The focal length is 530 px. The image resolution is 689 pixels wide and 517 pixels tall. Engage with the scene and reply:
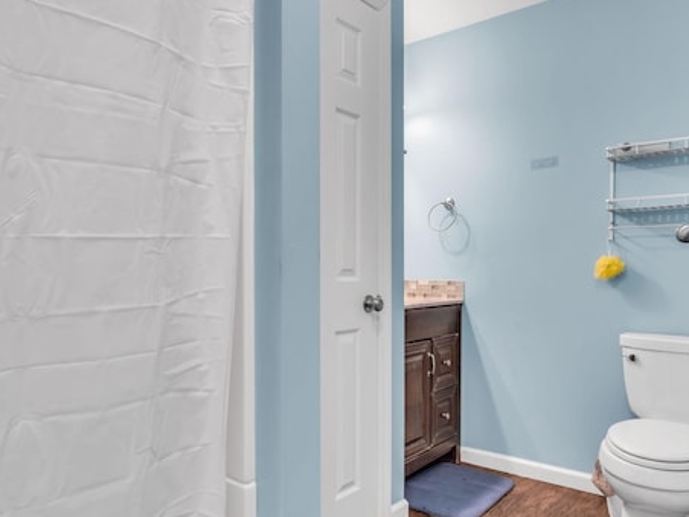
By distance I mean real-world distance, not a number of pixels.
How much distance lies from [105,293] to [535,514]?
233 cm

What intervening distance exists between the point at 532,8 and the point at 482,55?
0.32 m

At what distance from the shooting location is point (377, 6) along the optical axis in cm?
212

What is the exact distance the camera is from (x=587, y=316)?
2554 millimetres

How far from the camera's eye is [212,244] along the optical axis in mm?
618

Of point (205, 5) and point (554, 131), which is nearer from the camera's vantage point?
point (205, 5)

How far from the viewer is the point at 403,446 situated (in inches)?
88.6

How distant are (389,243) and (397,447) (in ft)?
2.84

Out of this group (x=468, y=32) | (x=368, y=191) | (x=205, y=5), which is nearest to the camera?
(x=205, y=5)

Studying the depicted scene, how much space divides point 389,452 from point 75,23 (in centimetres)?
200

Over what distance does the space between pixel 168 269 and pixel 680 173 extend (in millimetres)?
2445

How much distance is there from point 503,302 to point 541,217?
0.48 m

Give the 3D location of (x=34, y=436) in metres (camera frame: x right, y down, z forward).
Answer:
(-0.28, 0.16, 0.46)

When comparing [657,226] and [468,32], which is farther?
[468,32]

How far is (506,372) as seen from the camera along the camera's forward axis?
2.79 meters

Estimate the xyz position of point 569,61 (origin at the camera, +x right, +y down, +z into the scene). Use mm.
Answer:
(1097, -959, 2634)

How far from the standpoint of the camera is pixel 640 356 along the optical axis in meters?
2.25

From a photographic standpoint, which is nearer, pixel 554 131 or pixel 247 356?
pixel 247 356

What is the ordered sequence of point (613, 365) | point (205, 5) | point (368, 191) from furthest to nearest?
point (613, 365) > point (368, 191) > point (205, 5)

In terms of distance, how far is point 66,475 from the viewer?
1.57ft

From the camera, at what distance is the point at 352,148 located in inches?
80.1

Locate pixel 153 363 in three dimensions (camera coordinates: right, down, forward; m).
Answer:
(-0.21, 0.11, 0.56)

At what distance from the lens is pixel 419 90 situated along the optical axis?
3.14 metres
